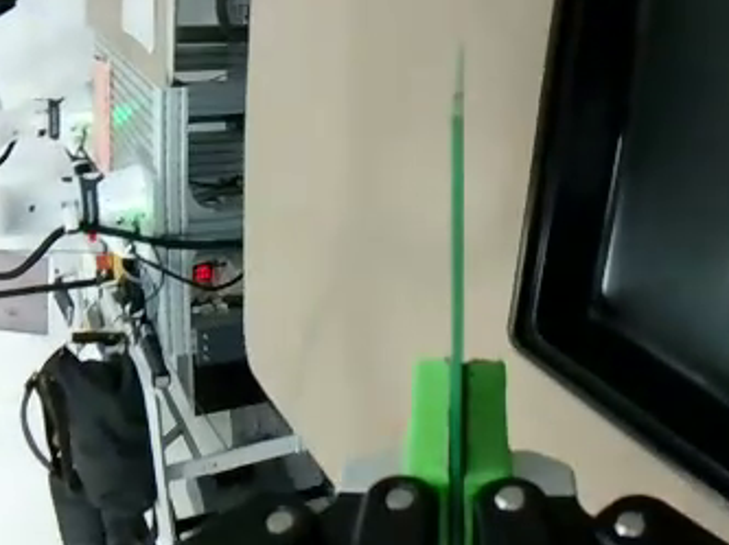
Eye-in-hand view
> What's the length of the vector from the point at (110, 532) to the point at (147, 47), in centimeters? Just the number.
175.3
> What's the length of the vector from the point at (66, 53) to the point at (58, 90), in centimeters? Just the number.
13.3
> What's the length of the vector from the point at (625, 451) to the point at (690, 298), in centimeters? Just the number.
7.2
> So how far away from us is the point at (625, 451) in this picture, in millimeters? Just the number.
280
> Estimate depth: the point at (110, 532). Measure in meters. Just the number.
2.506
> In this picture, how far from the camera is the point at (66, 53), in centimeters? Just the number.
254.2
